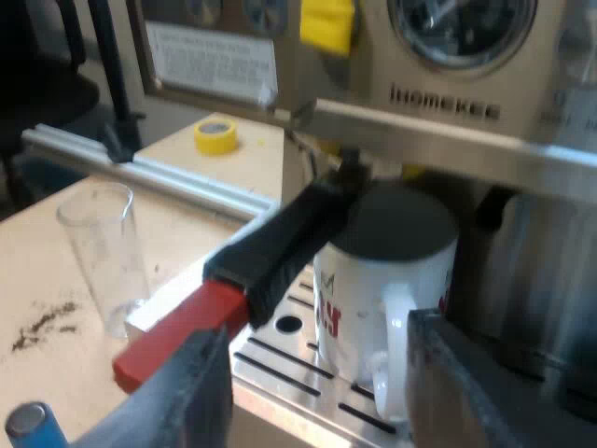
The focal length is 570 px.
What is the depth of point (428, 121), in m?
0.204
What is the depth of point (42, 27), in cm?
185.5
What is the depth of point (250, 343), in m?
0.376
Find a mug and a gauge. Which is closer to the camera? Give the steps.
Mug: at (386, 268), depth ~ 28.9 cm
Gauge: at (454, 33), depth ~ 18.6 cm
Comparison: 18.6 < 28.9
Closer to the camera: gauge
